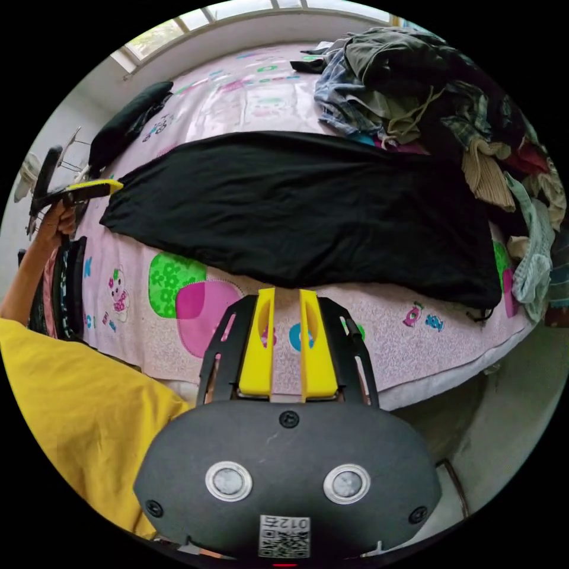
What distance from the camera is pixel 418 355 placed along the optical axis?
180 millimetres

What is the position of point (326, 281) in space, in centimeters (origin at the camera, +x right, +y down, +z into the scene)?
(5.0, -0.9, 19.9)

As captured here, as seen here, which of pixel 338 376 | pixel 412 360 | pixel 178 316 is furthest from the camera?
pixel 178 316

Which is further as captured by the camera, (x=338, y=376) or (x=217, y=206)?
(x=217, y=206)

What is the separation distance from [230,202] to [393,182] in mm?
247

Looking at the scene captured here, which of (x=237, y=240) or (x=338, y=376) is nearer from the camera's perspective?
(x=338, y=376)

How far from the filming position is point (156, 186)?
0.241 metres

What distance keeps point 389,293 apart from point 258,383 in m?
0.199

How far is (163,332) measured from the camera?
222 mm

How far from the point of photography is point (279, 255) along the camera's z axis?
0.674ft

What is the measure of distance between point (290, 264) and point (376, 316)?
128 mm

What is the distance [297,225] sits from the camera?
20.5 centimetres

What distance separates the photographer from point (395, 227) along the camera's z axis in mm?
188

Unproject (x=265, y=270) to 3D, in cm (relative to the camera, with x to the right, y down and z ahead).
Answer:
(-2.5, -2.3, 20.6)

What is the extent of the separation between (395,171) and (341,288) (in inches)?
8.19

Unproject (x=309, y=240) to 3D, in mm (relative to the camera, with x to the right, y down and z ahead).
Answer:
(29, -61, 201)

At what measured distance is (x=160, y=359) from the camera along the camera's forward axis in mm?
217

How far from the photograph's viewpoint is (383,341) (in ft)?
0.608

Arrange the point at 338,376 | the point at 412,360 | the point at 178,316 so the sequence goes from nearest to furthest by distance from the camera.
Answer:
the point at 338,376 → the point at 412,360 → the point at 178,316

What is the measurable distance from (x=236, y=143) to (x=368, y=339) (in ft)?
1.231

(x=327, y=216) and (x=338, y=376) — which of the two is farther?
(x=327, y=216)

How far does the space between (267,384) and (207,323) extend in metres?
0.190

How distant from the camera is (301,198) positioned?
207 mm
